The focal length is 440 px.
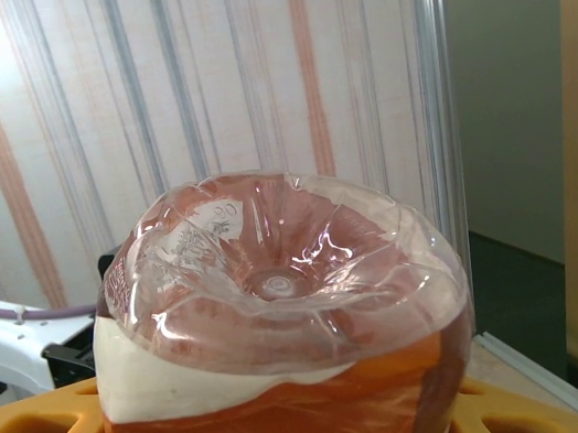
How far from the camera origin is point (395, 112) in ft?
2.74

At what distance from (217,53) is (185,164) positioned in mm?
193

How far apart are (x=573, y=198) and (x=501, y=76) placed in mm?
2197

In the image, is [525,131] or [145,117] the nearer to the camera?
[145,117]

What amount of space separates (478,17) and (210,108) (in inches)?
98.09

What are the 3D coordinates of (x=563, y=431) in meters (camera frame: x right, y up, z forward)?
(0.042, -0.033, 0.067)

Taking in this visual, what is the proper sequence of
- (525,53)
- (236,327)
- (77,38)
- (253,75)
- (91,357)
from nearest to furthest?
(236,327), (91,357), (77,38), (253,75), (525,53)

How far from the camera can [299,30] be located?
0.76 meters

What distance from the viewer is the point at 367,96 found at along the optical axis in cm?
81.4

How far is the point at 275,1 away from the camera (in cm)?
73.9

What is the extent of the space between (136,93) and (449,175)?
23.55 inches

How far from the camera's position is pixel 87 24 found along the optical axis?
2.182ft

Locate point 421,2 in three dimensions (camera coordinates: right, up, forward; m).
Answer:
(0.236, 0.381, 0.790)

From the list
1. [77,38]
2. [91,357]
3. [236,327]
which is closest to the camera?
[236,327]

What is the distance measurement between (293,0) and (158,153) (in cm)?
34.7

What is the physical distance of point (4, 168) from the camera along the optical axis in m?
0.67

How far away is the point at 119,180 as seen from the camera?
72.2 cm

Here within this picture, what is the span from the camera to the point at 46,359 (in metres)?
0.29

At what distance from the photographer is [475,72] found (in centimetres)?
276.8

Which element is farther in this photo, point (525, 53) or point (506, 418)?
point (525, 53)

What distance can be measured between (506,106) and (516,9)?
519 mm

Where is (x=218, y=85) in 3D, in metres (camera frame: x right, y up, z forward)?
(-0.119, 0.221, 0.739)

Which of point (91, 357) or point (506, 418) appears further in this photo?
point (91, 357)
